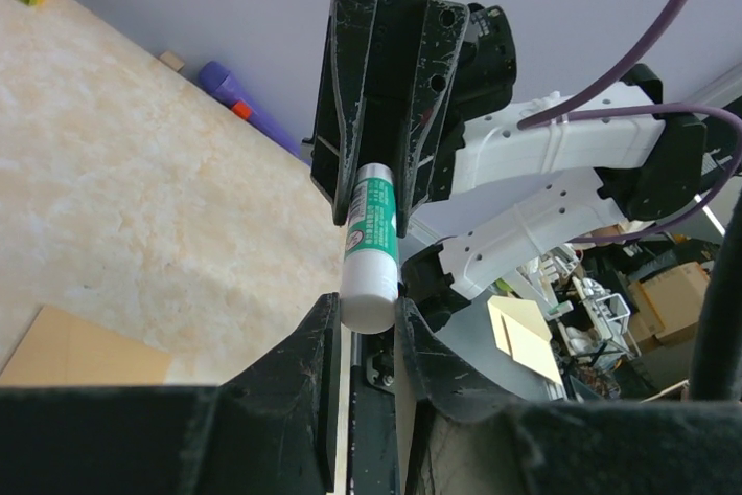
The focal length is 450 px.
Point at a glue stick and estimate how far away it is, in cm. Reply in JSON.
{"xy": [369, 287], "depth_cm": 14.4}
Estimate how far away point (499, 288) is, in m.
1.020
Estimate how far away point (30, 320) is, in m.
0.346
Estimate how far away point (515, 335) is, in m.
0.940
